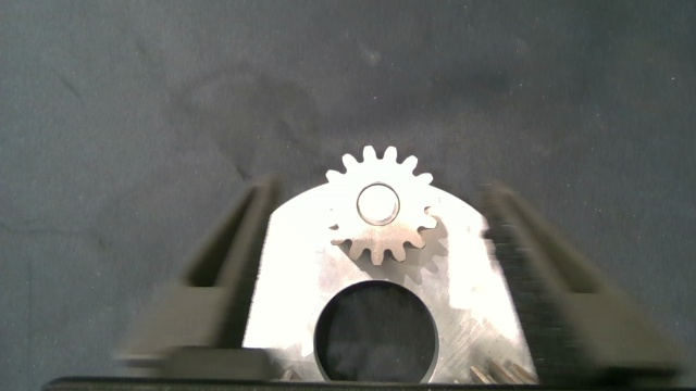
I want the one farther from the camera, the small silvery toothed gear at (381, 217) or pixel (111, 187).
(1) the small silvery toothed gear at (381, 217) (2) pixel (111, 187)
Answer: (2)
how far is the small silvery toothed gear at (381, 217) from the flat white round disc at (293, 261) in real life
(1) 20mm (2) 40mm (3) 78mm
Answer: (2)
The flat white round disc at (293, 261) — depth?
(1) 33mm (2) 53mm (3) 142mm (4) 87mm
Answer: (3)
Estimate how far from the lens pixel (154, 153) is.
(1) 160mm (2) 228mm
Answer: (1)
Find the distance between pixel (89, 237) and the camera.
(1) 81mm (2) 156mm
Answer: (2)
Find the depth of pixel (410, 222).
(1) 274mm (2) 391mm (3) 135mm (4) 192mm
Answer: (3)
